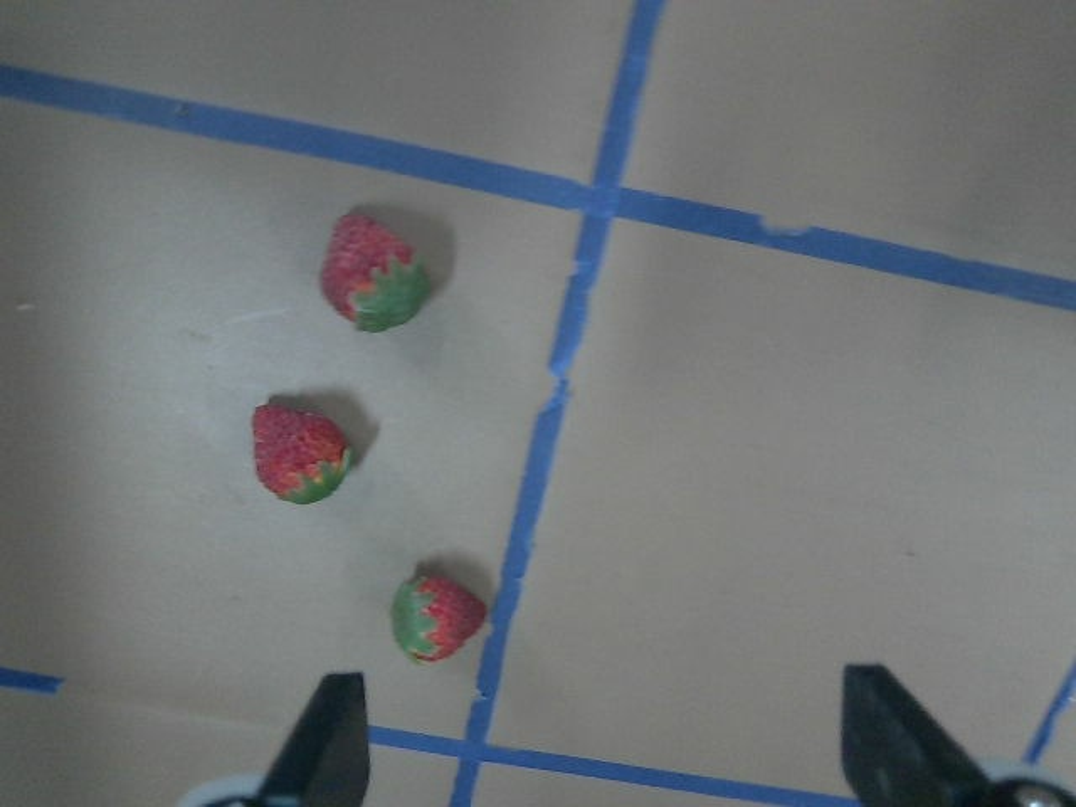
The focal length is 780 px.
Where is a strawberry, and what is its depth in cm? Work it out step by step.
Location: (375, 281)
Opposite edges: (330, 244), (415, 312)
Apparent size = √((415 − 330)² + (312 − 244)²) = 109 px
Physical size ≈ 3.3 cm
Depth = focal length × physical size ÷ apparent size = 780 × 3.3 ÷ 109 = 23.6 cm
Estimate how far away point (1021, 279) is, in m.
0.265
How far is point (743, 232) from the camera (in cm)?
26.0
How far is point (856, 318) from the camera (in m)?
0.270
